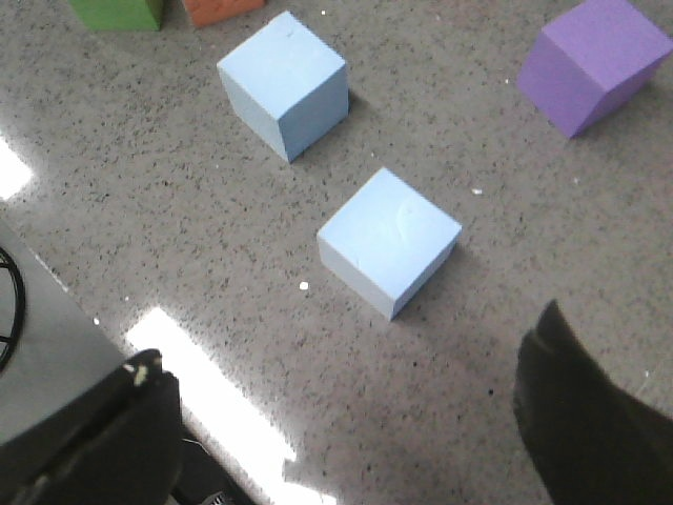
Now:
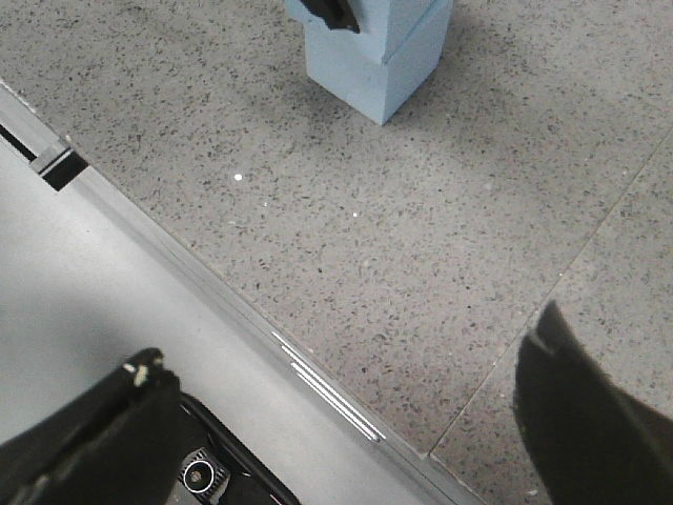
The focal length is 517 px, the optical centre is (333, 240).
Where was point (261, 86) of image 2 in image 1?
[277, 273]
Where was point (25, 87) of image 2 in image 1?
[59, 266]
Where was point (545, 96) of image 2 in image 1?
[552, 296]
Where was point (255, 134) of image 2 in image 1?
[269, 325]
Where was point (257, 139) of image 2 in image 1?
[270, 330]
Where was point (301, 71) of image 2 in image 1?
[316, 257]
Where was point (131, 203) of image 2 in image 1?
hidden
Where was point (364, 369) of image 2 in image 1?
out of view
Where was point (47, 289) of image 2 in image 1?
[79, 316]
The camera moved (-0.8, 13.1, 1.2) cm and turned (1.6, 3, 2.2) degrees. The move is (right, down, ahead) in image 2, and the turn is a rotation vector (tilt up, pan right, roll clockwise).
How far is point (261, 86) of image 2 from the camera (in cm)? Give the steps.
In image 1: (277, 273)
Lens distortion: small
Without the rotation = (277, 273) rotated by (-1.6, -3, -2.2) degrees = (251, 290)
Parallax in y = 290 - 86 = 204 px
Pixels from centre = 290 - 240 = 50 px
Depth = (focal length * move down - pixels from centre * move ahead) / parallax = (517 * 13.1 - 50 * 1.2) / 204 = (6772.7 - 60) / 204 = 6712.7 / 204 = 32.9 cm
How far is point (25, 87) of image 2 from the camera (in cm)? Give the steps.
In image 1: (59, 266)
Lens distortion: small
Without the rotation = (59, 266) rotated by (-1.6, -3, -2.2) degrees = (24, 293)
Parallax in y = 293 - 87 = 206 px
Pixels from centre = 293 - 240 = 53 px
Depth = (focal length * move down - pixels from centre * move ahead) / parallax = (517 * 13.1 - 53 * 1.2) / 206 = (6772.7 - 63.6) / 206 = 6709.1 / 206 = 32.6 cm
